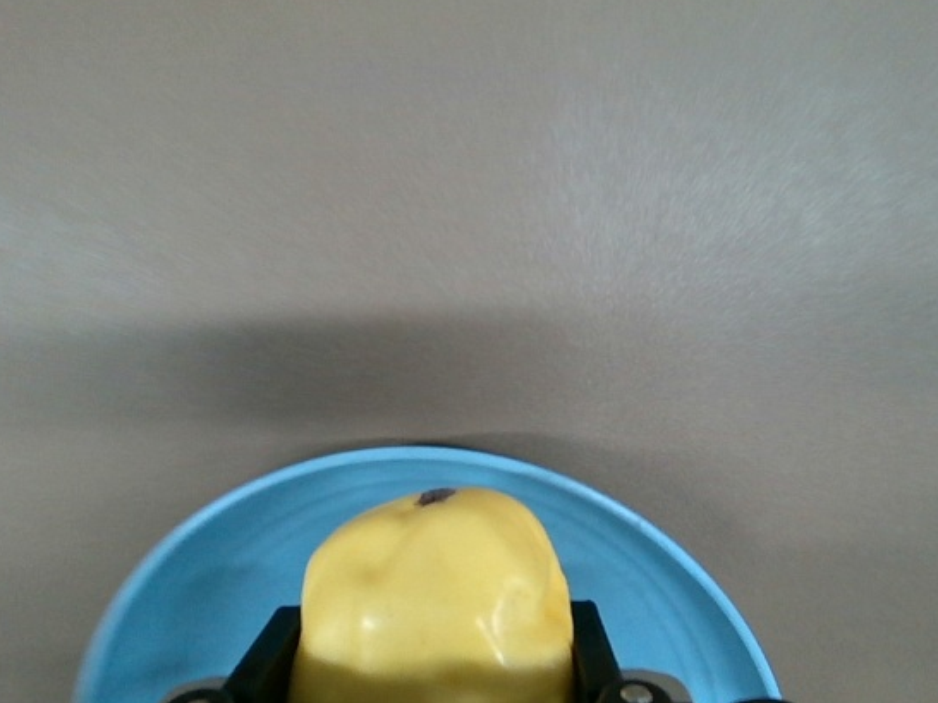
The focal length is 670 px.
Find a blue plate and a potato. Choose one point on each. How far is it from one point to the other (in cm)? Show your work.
Blue plate: pixel (665, 571), depth ≈ 17.4 cm
Potato: pixel (428, 640), depth ≈ 12.6 cm
Gap in the image plane ≈ 5.8 cm
Depth gap = 17.4 − 12.6 = 4.8 cm
Straight-line distance = √(gap in the image plane² + depth gap²) = √(5.8² + 4.8²) = 7.5 cm
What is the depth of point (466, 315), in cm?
18.4
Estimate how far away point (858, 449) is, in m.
0.182
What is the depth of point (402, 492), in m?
0.179
